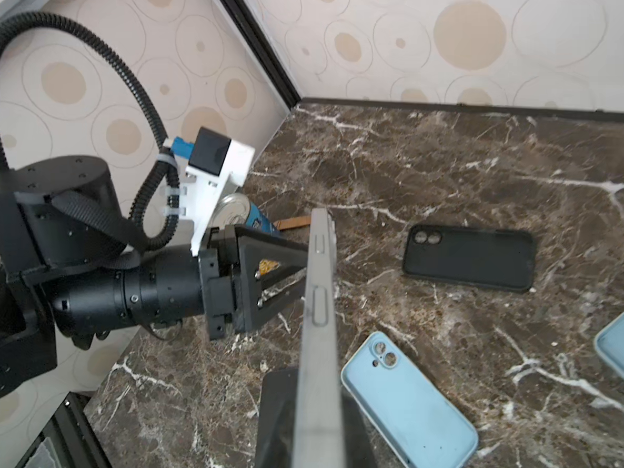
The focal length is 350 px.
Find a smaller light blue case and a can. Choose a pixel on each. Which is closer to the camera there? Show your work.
Smaller light blue case: at (408, 409), depth ~ 38.4 cm
Can: at (232, 210), depth ~ 53.2 cm
Depths: 38.4 < 53.2
Closer to the camera: smaller light blue case
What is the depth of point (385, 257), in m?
0.497
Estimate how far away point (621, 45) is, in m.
0.420
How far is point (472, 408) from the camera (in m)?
0.358
